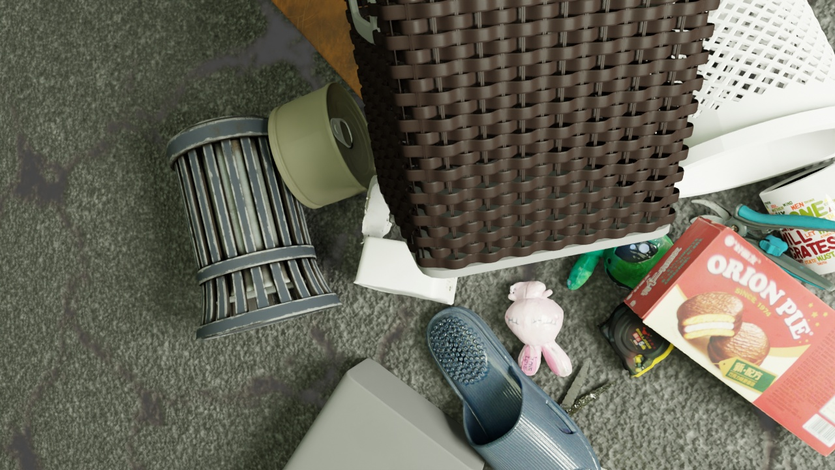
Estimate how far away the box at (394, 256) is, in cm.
67.7
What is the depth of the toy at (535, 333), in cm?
66.7
